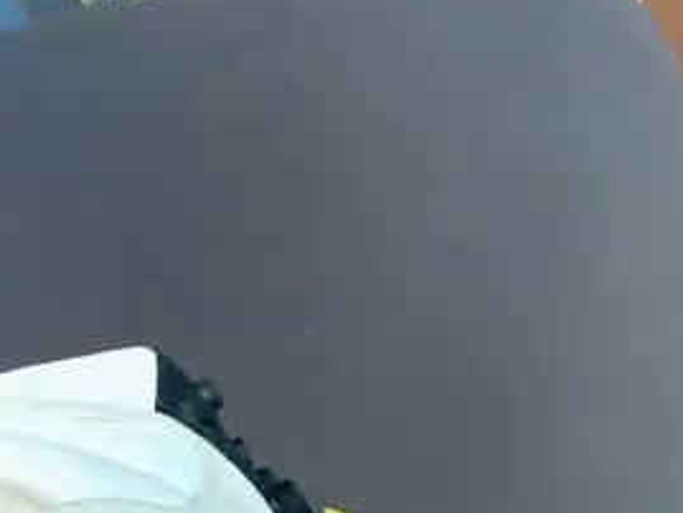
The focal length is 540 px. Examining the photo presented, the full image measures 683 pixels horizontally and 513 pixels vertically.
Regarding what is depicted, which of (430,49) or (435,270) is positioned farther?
(430,49)

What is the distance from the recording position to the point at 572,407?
353 millimetres

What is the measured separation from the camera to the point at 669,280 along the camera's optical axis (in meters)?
0.40

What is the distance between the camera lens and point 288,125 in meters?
0.39

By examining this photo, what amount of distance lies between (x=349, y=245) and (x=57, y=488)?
0.31 metres

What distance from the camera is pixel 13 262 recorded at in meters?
0.33

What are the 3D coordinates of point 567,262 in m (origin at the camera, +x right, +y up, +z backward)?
(0.175, -0.002, -0.390)

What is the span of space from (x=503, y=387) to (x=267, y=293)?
0.17 metres

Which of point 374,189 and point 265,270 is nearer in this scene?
point 265,270

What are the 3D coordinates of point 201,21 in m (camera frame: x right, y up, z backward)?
(-0.112, 0.201, -0.413)

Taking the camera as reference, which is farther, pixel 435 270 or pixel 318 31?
pixel 318 31

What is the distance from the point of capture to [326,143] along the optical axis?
1.278 feet

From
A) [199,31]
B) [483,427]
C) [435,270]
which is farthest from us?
[199,31]

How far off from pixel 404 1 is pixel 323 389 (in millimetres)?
349

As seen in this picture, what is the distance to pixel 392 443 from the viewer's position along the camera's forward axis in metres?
0.33

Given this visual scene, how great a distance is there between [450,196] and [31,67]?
1.167 feet

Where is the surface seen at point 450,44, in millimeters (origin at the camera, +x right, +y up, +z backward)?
(99, 187, -444)

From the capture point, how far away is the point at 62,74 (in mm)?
379

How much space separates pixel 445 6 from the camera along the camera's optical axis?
1.509ft

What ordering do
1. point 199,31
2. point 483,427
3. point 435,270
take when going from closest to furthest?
point 483,427
point 435,270
point 199,31

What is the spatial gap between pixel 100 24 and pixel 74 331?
0.880 ft

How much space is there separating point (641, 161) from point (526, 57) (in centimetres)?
14.1

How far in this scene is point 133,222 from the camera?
34.8 centimetres
